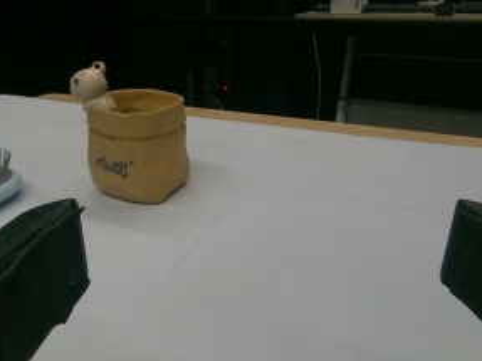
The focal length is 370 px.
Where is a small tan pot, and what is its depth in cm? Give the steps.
Position in the image: (138, 158)
Edges: (89, 146), (185, 146)
Size in the image = 185 - 89 = 96 px
Physical size ≈ 7.6 cm
Depth = focal length * physical size / size in the image = 370 * 7.6 / 96 = 29.3 cm
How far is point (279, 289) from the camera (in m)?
0.214
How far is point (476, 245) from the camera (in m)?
0.080
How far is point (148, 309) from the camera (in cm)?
20.3
